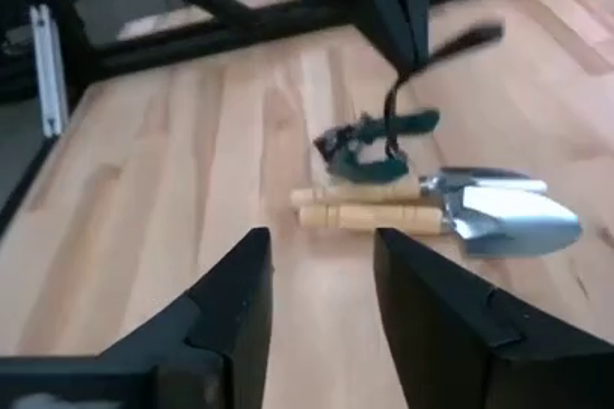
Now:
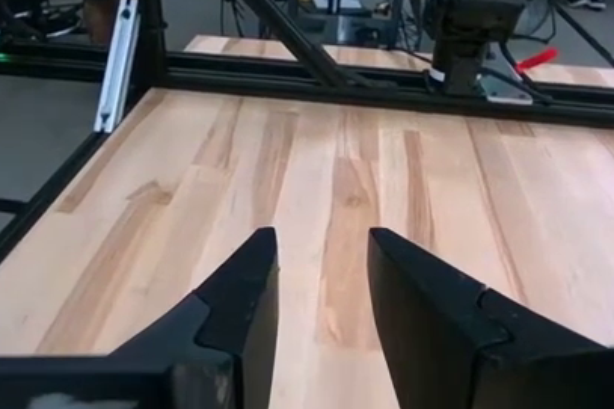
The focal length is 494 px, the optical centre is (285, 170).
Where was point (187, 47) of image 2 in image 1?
[119, 36]
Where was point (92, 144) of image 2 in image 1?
[48, 148]
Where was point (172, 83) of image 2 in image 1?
[109, 73]
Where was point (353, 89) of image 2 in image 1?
[272, 26]
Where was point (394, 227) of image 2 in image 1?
[321, 135]
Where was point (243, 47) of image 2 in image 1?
[170, 20]
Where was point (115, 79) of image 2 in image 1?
[49, 86]
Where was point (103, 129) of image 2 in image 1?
[53, 133]
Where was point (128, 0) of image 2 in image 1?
[39, 10]
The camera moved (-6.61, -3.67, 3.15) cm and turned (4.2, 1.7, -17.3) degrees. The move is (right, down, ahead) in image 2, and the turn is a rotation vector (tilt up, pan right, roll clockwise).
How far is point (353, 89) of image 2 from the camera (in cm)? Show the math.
In image 1: (272, 26)
Lens distortion: small
Corrected for the turn = (272, 26) rotated by (-4.2, -1.7, 17.3) degrees = (295, 64)
Parallax in x = 295 - 353 = -58 px
Pixels from centre = 295 - 285 = 10 px
Depth = (focal length * move right - pixels from centre * move ahead) / parallax = (494 * (-6.61) - 10 * 3.15) / (-58) = (-3265.34 - 31.5) / (-58) = -3296.84 / (-58) = 56.8 cm
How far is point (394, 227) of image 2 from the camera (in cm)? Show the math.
In image 1: (321, 135)
Lens distortion: small
Corrected for the turn = (321, 135) rotated by (-4.2, -1.7, 17.3) degrees = (310, 181)
Parallax in x = 310 - 394 = -84 px
Pixels from centre = 310 - 285 = 25 px
Depth = (focal length * move right - pixels from centre * move ahead) / parallax = (494 * (-6.61) - 25 * 3.15) / (-84) = (-3265.34 - 78.75) / (-84) = -3344.09 / (-84) = 39.8 cm
